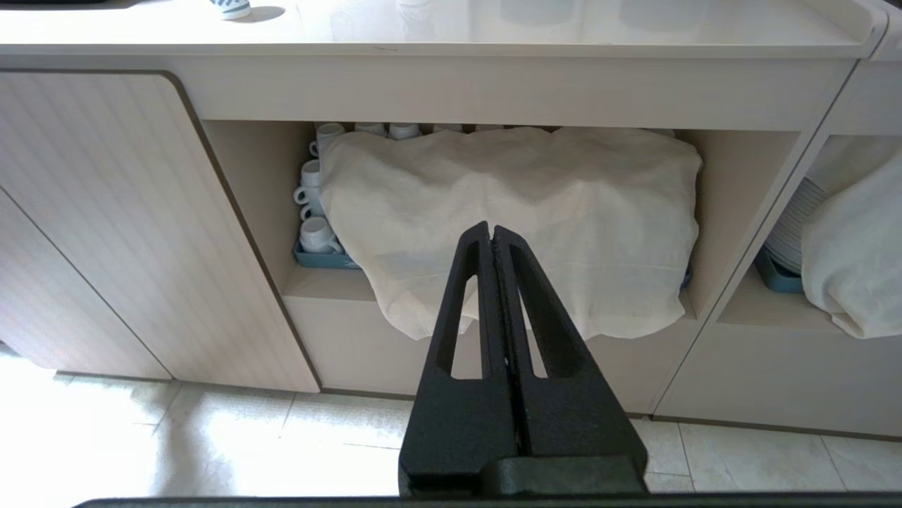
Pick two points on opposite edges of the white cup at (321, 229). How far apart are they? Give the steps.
Real span: about 7.2 cm
Endpoints: (321, 217), (321, 252)
Apparent span = 252 - 217 = 35 px
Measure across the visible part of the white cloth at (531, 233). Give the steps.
Real span: about 66.0 cm
Endpoints: (336, 233), (696, 233)
Apparent span = 696 - 336 = 360 px
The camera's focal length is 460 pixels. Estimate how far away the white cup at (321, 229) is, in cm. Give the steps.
Depth = focal length * real span / apparent span = 460 * 7.2 / 35 = 94.6 cm
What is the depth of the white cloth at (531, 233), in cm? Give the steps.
Depth = focal length * real span / apparent span = 460 * 66.0 / 360 = 84.3 cm
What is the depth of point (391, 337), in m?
0.97
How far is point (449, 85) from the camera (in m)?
0.57
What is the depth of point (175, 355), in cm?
111.7
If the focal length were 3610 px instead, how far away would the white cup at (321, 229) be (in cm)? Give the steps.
Depth = focal length * real span / apparent span = 3610 * 7.2 / 35 = 742.6 cm
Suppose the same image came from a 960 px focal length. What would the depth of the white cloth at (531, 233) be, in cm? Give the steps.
Depth = focal length * real span / apparent span = 960 * 66.0 / 360 = 176.0 cm
